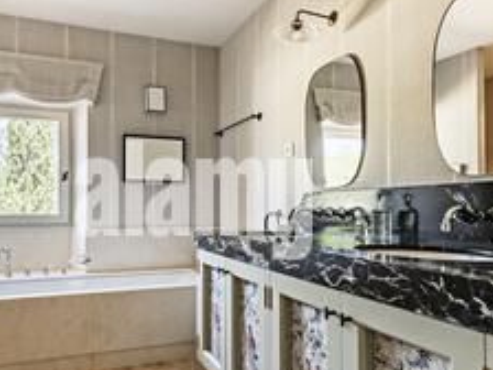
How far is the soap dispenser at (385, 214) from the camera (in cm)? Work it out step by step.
Edge pixels: (385, 190), (385, 244)
Actual size: about 23.0 cm
Apparent size = 244 - 190 = 54 px
Focal length: about 420 px
Distance from the camera = focal length * actual size / apparent size = 420 * 23.0 / 54 = 178.9 cm
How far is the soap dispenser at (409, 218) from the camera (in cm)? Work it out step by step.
Edge pixels: (408, 192), (408, 245)
Actual size: about 21.3 cm
Apparent size = 245 - 192 = 53 px
Distance from the camera = focal length * actual size / apparent size = 420 * 21.3 / 53 = 168.8 cm
